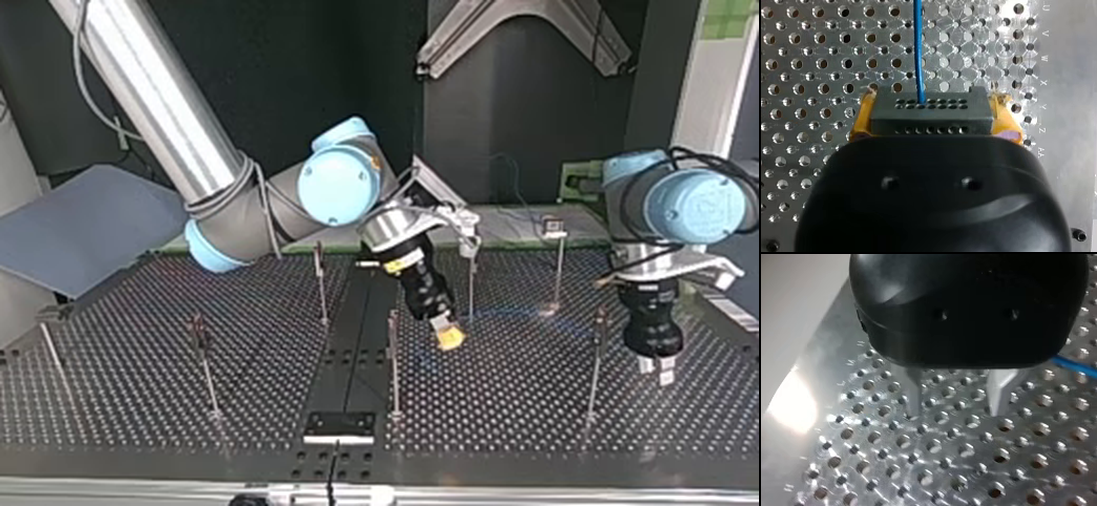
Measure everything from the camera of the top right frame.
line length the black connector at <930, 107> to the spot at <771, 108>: 18.6 cm
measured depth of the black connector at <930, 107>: 12.6 cm
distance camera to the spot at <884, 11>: 25.3 cm
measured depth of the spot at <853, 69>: 25.7 cm
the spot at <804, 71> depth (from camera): 25.5 cm
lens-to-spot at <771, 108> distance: 25.7 cm
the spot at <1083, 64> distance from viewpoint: 26.8 cm
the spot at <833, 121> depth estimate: 26.2 cm
